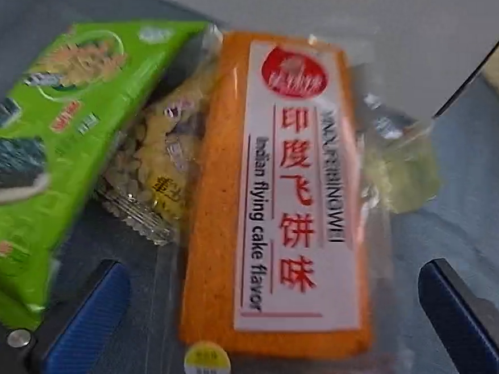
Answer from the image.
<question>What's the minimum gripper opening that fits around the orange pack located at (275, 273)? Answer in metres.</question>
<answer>I'd estimate 0.050 m.</answer>
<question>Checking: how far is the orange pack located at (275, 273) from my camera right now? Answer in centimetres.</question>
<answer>Approximately 9.4 cm.</answer>
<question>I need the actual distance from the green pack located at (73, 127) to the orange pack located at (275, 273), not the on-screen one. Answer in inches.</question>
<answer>Roughly 3.3 in.</answer>
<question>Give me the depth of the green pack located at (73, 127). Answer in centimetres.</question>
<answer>Roughly 10.9 cm.</answer>
